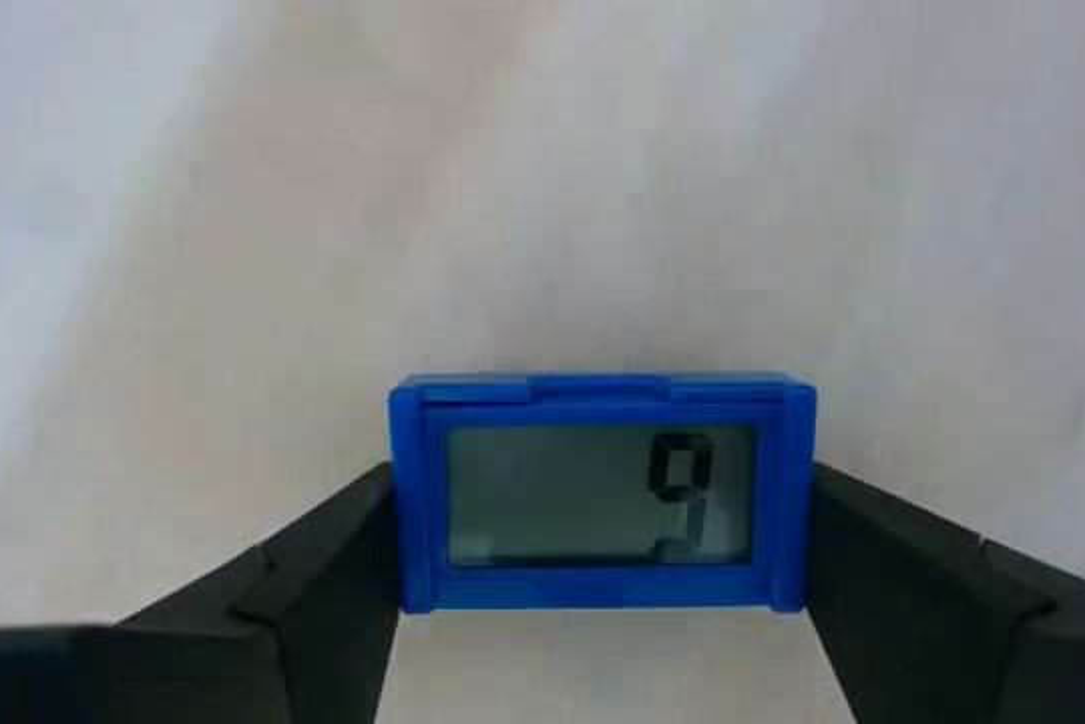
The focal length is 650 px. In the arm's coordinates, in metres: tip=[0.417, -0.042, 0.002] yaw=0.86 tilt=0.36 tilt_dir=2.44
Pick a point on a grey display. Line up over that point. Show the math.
Grey display: at (573, 495)
Going straight down, the gripper lands at: (592, 482)
Gap right in the picture ≈ -0.003 m
Gap up in the picture ≈ -0.001 m
Picture right, in the arm's axes = (cos(yaw), sin(yaw)) = (cos(0.86), sin(0.86)) = (0.652, 0.758)
Picture up, in the arm's axes = (-sin(yaw), cos(yaw)) = (-0.758, 0.652)
Move = gap right * picture right + gap up * picture up = -0.003 * (0.652, 0.758) + (-0.001) * (-0.758, 0.652) = (-0.001, -0.003) m
Goal = tip + move = (0.417, -0.042) + (-0.001, -0.003) = (0.416, -0.045) m
Distance to move = sqrt((-0.001)^2 + (-0.003)^2) = 0.003 m
Already lined up (within 0.02 m)? 0.003 < 0.02, so yes
